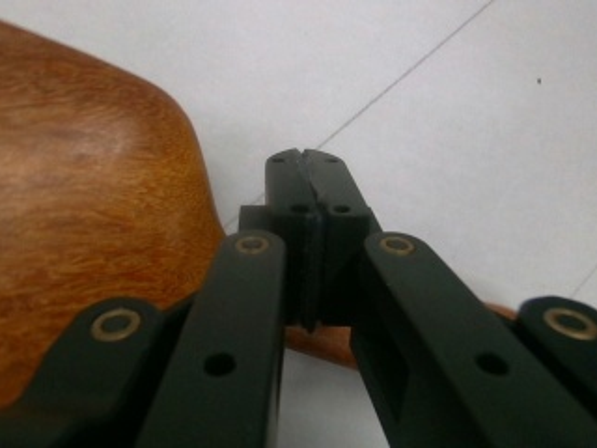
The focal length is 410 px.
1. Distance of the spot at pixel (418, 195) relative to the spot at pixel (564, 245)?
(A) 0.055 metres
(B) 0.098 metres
A
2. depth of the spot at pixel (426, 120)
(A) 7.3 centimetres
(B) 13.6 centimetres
B
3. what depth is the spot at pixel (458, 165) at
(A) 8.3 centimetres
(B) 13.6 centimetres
B
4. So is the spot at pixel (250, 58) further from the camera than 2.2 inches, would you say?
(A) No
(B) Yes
B
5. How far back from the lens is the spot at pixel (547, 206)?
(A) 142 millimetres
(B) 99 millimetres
A
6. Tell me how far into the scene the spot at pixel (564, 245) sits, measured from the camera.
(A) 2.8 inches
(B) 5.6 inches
B
